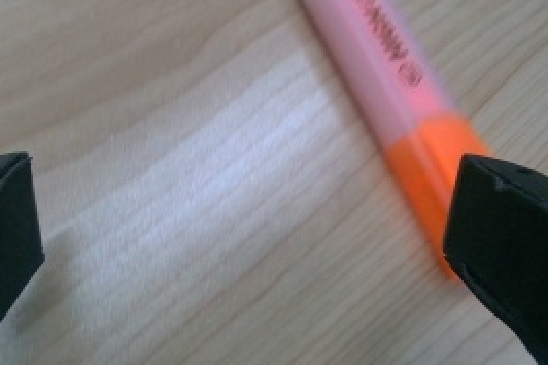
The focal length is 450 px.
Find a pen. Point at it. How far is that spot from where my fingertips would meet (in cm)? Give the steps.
Where the fingertips would meet: pixel (254, 203), depth ≈ 11.2 cm
Pen: pixel (425, 135), depth ≈ 12.0 cm
Ahead = object depth − fingertip depth = 12.0 − 11.2 = 0.8 cm
Right of the fingertips ≈ 4.7 cm
Down from the fingertips ≈ -1.8 cm
Distance = √(ahead² + right² + down²) = √(0.8² + 4.7² + (-1.8)²) = 5.1 cm
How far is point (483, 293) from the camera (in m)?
0.084
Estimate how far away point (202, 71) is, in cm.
13.7
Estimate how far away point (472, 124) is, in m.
0.140
